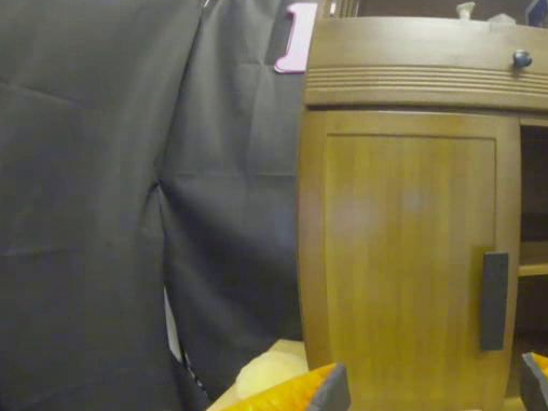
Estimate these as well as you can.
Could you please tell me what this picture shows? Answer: It shows a brown wooden cabinet with a dark handle next to a hanging dark grey cloth, with orange and grey gripper tips at the bottom edge.
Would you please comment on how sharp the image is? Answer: The image looks rather soft, with fine details slightly blurred.
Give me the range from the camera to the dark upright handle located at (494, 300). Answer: 12.2 in
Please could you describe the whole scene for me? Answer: A dark grey cloth hangs across the left side, with a pink-edged white shape near its top. On the right stands a brown wooden cabinet with a panelled door, a drawer with a round dark knob above it, and open shelving at the far right. Orange and grey gripper tips reach in from the bottom, near a pale rounded object.
